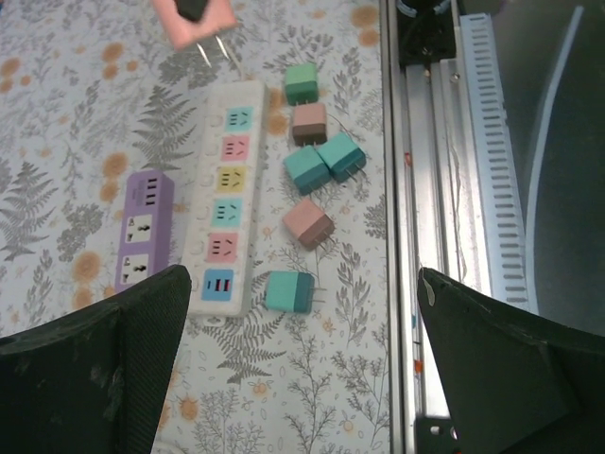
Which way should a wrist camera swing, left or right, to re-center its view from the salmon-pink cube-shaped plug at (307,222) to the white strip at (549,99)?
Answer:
right
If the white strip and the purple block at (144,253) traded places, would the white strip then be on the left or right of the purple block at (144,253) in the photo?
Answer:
left
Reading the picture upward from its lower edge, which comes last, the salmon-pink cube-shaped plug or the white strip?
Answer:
the white strip
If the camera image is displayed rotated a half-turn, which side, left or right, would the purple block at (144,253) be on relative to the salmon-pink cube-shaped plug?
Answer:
right
